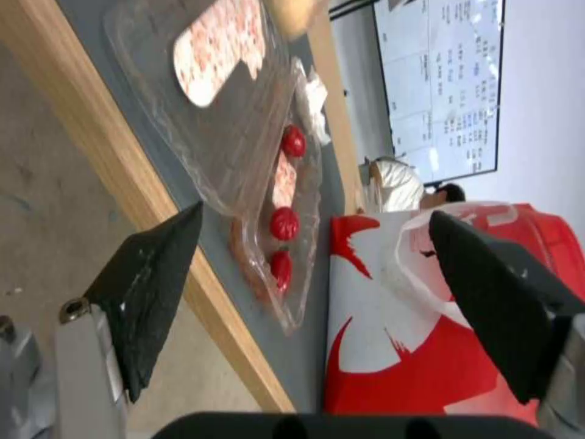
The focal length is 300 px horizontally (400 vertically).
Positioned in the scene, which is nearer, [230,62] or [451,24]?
[230,62]

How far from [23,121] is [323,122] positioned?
2.494 feet

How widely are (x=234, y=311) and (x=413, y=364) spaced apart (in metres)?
0.209

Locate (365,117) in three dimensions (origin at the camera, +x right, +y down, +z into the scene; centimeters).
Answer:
(82.1, -85.2, 328.9)

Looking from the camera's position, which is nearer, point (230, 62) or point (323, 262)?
point (230, 62)

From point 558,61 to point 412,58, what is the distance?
3.521ft

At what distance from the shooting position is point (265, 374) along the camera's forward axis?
244 millimetres

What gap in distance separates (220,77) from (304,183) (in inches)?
5.14

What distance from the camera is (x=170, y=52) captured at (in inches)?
7.10

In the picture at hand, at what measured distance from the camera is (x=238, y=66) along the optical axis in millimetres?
249

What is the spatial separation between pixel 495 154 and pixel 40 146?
11.031 feet

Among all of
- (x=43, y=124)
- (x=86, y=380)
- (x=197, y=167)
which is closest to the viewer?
(x=86, y=380)

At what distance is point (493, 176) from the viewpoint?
9.537 feet

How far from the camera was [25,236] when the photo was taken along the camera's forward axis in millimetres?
698

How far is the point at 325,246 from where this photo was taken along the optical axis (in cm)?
45.5

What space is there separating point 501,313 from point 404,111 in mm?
3301

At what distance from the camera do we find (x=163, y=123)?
16.7 cm

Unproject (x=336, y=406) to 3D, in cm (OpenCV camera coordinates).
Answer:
(5.3, 16.5, 35.0)

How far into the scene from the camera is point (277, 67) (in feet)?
1.080

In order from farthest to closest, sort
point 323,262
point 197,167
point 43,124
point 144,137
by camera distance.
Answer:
1. point 43,124
2. point 323,262
3. point 197,167
4. point 144,137

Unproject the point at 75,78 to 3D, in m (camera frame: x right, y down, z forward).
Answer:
(-0.093, -0.046, 0.128)

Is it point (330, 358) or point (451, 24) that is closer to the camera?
point (330, 358)

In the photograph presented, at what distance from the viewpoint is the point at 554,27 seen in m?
2.208
